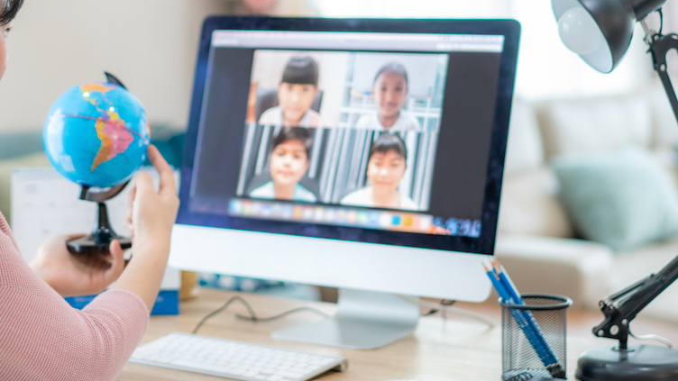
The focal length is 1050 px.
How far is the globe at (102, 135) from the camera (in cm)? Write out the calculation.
Edges: (42, 135), (149, 135)
Actual span ≈ 13.4 cm
Span in pixels = 149 - 42 = 107 px
Distance = focal length * actual span / span in pixels = 1050 * 13.4 / 107 = 131.5 cm
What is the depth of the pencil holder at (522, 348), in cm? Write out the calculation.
Edges: (535, 293), (535, 374)
Actual span ≈ 10.1 cm
Span in pixels = 374 - 293 = 81 px
Distance = focal length * actual span / span in pixels = 1050 * 10.1 / 81 = 130.9 cm
